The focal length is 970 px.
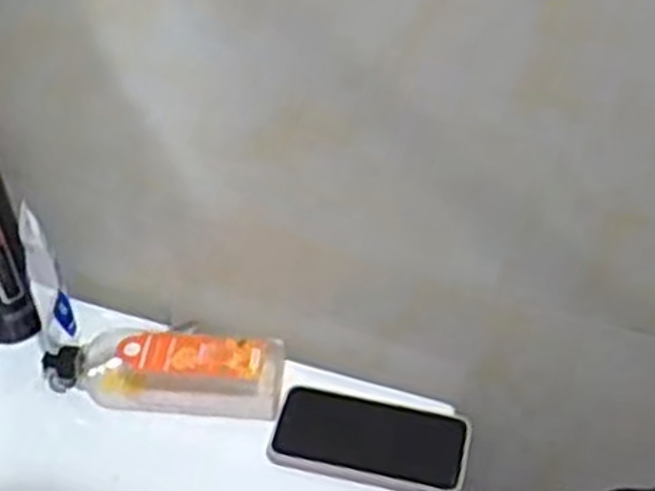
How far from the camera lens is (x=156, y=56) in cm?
75.1

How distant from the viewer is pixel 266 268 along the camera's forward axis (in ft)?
2.84

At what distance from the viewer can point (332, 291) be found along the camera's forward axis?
859 mm

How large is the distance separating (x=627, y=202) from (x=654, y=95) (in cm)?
9.2

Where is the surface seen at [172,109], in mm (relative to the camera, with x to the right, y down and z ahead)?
(-128, -112, 788)

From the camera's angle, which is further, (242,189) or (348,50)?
(242,189)

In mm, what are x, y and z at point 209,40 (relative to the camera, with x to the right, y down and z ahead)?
(-88, -153, 714)

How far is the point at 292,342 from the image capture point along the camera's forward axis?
0.90 metres

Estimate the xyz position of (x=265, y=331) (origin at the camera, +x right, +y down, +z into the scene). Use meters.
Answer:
(-0.059, 0.081, 0.914)

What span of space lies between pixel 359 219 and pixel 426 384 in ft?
0.61

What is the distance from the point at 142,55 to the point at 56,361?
296mm

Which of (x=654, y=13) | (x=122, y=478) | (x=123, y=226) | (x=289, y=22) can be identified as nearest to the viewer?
(x=654, y=13)

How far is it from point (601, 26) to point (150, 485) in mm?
505

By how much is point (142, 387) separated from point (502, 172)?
383 mm

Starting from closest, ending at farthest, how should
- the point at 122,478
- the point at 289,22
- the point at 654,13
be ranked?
the point at 654,13 < the point at 289,22 < the point at 122,478

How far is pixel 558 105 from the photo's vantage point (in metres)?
0.64

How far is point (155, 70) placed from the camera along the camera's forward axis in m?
0.77

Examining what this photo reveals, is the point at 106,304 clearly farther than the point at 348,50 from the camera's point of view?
Yes

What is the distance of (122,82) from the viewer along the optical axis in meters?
0.79

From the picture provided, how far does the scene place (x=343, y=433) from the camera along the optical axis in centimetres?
83.0

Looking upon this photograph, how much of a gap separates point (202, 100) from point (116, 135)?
110mm

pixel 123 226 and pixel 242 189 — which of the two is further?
pixel 123 226

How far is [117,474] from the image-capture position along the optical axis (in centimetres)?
81.0
